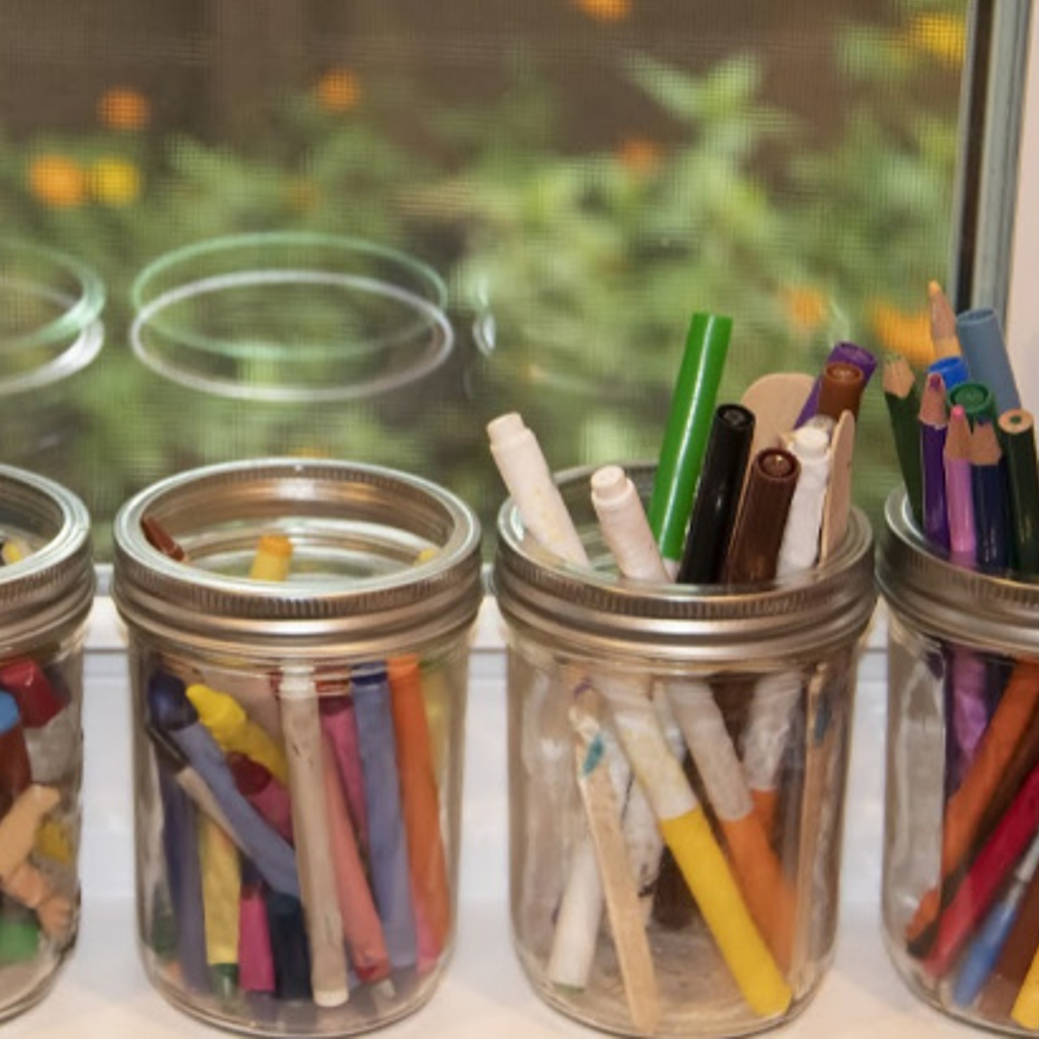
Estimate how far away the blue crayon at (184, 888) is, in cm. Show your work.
Edges: (166, 762), (185, 984)
True size across the view ≈ 5.3 cm
Size in pixels = sqrt((185 - 166)^2 + (984 - 762)^2) = 223 px
Focal length ≈ 4670 px
Distance = focal length * true size / size in pixels = 4670 * 5.3 / 223 = 111.0 cm
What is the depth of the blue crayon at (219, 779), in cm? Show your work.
Edges: (149, 681), (296, 900)
True size across the view ≈ 6.2 cm
Size in pixels = sqrt((296 - 149)^2 + (900 - 681)^2) = 264 px
Distance = focal length * true size / size in pixels = 4670 * 6.2 / 264 = 109.7 cm
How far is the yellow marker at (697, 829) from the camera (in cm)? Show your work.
Edges: (613, 677), (776, 1018)
True size across the view ≈ 8.8 cm
Size in pixels = sqrt((776 - 613)^2 + (1018 - 677)^2) = 378 px
Distance = focal length * true size / size in pixels = 4670 * 8.8 / 378 = 108.7 cm
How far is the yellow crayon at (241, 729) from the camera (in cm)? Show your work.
Edges: (192, 683), (287, 781)
True size across the view ≈ 3.2 cm
Size in pixels = sqrt((287 - 192)^2 + (781 - 683)^2) = 136 px
Distance = focal length * true size / size in pixels = 4670 * 3.2 / 136 = 109.9 cm
